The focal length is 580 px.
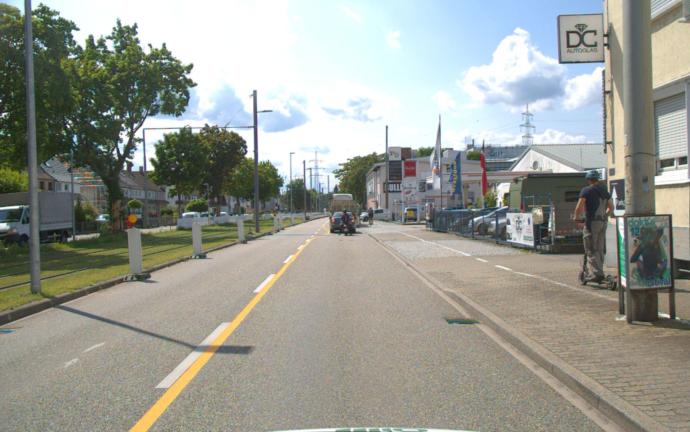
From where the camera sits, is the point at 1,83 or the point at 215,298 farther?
the point at 1,83

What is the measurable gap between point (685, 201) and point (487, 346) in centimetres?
589

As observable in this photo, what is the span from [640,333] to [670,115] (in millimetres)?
6141

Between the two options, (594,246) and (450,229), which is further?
(450,229)

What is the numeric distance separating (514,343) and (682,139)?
629 cm

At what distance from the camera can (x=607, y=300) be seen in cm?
880

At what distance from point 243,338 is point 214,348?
0.58 metres

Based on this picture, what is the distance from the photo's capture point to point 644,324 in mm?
7014

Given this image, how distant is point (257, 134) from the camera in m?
43.0

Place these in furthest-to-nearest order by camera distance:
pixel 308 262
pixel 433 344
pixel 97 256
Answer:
pixel 97 256, pixel 308 262, pixel 433 344

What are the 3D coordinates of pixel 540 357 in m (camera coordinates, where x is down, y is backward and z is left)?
(1.45, -6.10, -2.00)

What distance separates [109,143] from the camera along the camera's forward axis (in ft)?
146

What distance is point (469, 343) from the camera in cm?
694

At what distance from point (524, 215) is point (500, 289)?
376 inches

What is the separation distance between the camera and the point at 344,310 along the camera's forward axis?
29.4ft

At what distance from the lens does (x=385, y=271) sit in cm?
1491

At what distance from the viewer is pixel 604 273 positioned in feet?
32.4

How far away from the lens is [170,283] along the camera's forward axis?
13262 mm

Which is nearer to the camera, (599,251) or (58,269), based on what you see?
(599,251)

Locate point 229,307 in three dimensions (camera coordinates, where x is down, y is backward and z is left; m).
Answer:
(1.44, -9.29, 1.94)

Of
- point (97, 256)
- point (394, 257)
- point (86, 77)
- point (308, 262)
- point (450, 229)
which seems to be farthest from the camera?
point (86, 77)

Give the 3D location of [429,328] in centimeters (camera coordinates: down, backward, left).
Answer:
(148, -778, -106)

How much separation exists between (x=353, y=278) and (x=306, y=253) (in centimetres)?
741
